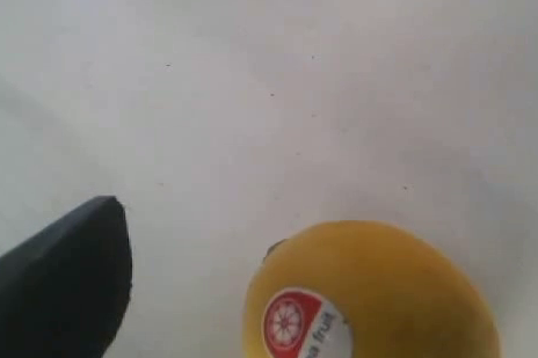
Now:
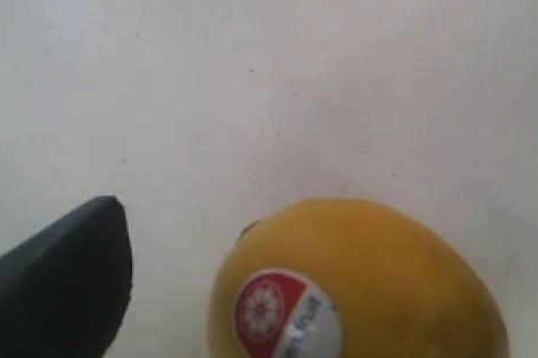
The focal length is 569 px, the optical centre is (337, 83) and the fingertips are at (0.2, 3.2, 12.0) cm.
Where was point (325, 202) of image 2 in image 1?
[338, 226]
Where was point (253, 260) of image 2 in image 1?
[277, 279]
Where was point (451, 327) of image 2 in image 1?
[446, 336]
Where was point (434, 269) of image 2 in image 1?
[433, 285]
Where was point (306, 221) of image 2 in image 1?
[322, 245]
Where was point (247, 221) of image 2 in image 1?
[271, 240]
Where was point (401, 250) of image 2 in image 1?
[404, 269]
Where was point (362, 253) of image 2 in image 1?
[369, 273]
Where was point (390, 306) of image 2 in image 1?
[392, 319]
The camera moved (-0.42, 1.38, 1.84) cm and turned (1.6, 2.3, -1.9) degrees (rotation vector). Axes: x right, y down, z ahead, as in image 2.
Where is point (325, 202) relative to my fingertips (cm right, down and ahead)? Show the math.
Match in image 1: (338, 226)
Lens distortion: small
Without the rotation = (338, 226) rotated by (-1.6, -2.3, 1.9) degrees = (310, 243)
Shift in y = 243 - 202 = 41 px
Pixels from centre = 243 - 83 = 160 px
Depth = (focal length · move down - pixels from centre · move ahead) / shift = (569 · 1.38 - 160 · 1.84) / 41 = (785.22 - 294.4) / 41 = 490.82 / 41 = 12.0 cm
Right of the camera = (x - centre x) · depth / focal length = (325 - 337) · 12.0 / 569 = -0.3 cm
Down from the camera = (y - centre y) · depth / focal length = (202 - 83) · 12.0 / 569 = 2.5 cm
Offset = (right, down, depth) - fingertips = (-0.3, 2.5, 12.0) - (0.2, 3.2, 12.0) = (-0.5, -0.7, 0.0) cm
Would closing now pinch that exact spot? yes
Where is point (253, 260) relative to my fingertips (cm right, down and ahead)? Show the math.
Match in image 1: (277, 279)
Lens distortion: small
Without the rotation = (277, 279) rotated by (-1.6, -2.3, 1.9) degrees = (246, 296)
Shift in y = 296 - 260 = 36 px
Pixels from centre = 296 - 83 = 213 px
Depth = (focal length · move down - pixels from centre · move ahead) / shift = (569 · 1.38 - 213 · 1.84) / 36 = (785.22 - 391.92) / 36 = 393.3 / 36 = 10.9 cm
Right of the camera = (x - centre x) · depth / focal length = (253 - 337) · 10.9 / 569 = -1.6 cm
Down from the camera = (y - centre y) · depth / focal length = (260 - 83) · 10.9 / 569 = 3.4 cm
Offset = (right, down, depth) - fingertips = (-1.6, 3.4, 10.9) - (0.2, 3.2, 12.0) = (-1.8, 0.2, -1.1) cm
Would closing now pinch that exact spot? yes
